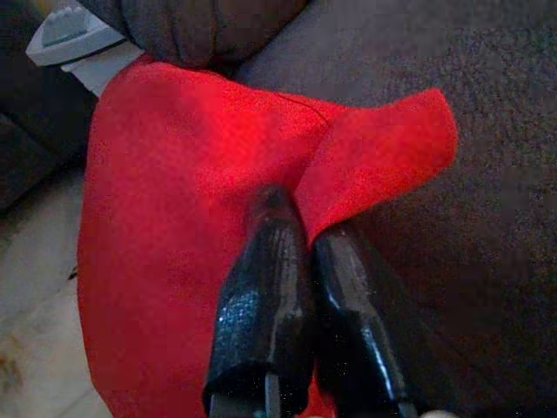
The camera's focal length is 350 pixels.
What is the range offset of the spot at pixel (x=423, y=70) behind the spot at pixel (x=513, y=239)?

Roughly 48 mm farther from the camera.

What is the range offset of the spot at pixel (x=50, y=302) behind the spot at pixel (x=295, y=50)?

Roughly 573 mm farther from the camera.

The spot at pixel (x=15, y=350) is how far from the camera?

760 mm from the camera.

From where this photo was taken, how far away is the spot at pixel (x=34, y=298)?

Around 822 mm.

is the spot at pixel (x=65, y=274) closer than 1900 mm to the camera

yep

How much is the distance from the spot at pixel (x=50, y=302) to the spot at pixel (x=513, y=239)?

roughly 940 mm

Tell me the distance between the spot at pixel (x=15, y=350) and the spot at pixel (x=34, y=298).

That's roughly 115 mm.

